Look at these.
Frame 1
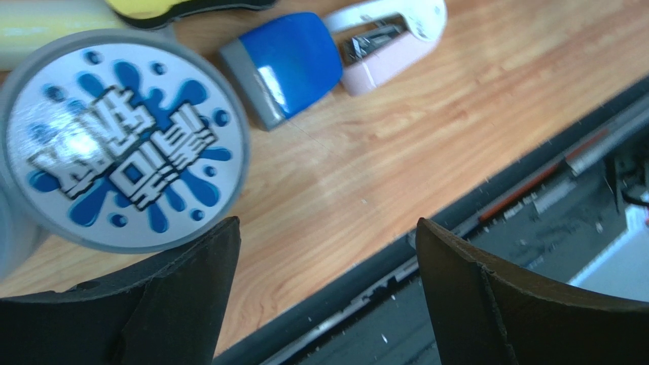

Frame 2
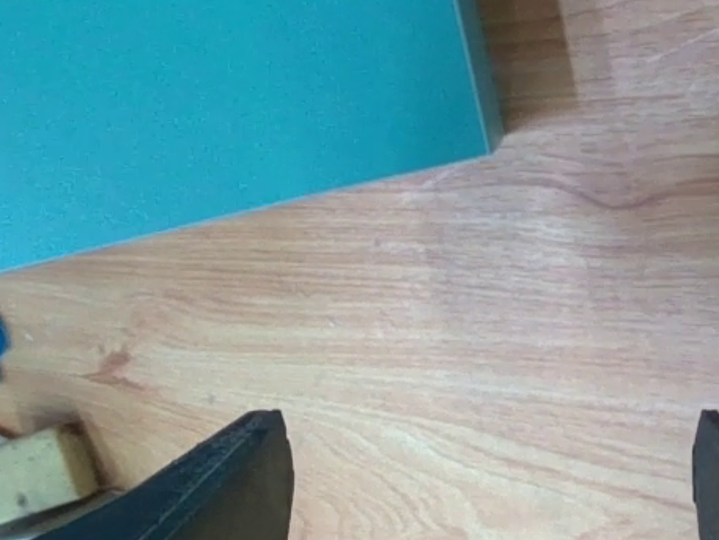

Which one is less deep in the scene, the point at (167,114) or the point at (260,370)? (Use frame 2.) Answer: The point at (167,114).
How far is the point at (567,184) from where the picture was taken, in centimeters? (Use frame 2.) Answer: 17.6 centimeters.
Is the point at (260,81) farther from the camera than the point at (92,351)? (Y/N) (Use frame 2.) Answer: N.
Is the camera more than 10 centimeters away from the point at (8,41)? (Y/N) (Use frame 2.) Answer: Y.
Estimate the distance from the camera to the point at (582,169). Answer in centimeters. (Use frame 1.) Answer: 30.0 centimeters.
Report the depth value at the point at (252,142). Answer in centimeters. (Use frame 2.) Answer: 17.2 centimeters.
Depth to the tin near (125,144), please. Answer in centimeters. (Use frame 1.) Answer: 9.0 centimeters.
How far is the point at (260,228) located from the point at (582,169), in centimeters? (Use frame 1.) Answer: 29.8 centimeters.
